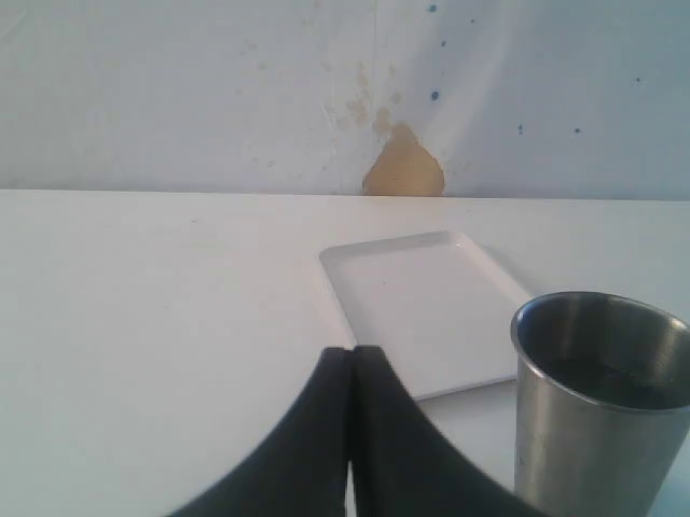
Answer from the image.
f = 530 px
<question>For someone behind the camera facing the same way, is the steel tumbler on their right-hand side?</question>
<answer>yes</answer>
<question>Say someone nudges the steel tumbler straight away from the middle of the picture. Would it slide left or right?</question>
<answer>right</answer>
